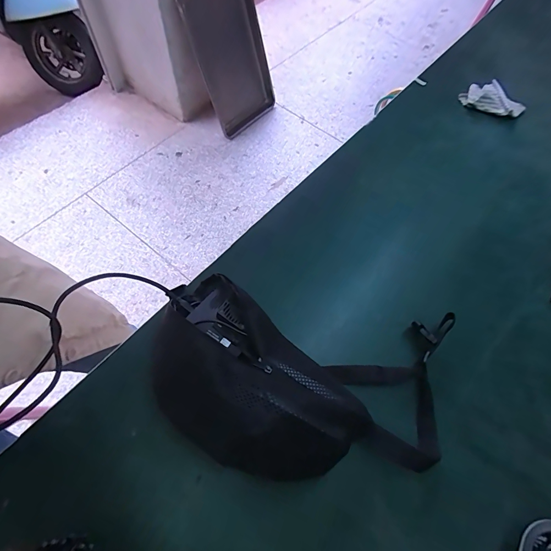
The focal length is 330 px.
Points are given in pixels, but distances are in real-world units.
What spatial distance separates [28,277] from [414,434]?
0.527 metres

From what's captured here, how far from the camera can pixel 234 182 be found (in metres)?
1.520

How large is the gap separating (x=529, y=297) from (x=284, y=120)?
1.507 meters

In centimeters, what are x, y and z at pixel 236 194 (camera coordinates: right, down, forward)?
(-17.7, -36.4, 149.9)

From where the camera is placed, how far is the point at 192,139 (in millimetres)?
1640

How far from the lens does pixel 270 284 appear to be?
49.1cm

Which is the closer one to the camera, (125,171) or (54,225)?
(54,225)

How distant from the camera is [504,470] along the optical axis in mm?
409

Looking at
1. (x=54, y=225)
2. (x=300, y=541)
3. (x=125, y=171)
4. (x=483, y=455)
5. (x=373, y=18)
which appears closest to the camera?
(x=300, y=541)

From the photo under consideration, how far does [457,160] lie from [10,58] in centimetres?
228.0

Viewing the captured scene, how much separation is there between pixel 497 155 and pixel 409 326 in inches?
17.21

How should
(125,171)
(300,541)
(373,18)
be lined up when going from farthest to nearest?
(373,18), (125,171), (300,541)

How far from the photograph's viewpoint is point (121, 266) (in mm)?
1307

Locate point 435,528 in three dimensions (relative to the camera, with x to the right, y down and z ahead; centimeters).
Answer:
(17.8, 28.1, 37.0)

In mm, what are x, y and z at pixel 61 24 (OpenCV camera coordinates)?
(-1006, -1180, 1568)

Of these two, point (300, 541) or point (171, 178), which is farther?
point (171, 178)

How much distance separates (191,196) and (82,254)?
500mm

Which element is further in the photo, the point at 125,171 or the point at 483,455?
the point at 125,171

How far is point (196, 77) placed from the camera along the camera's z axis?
4.707ft

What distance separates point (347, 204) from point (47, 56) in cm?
194.3

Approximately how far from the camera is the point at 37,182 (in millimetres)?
1447

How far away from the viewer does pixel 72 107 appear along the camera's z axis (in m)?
1.656

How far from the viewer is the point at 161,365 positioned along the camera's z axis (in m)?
0.375
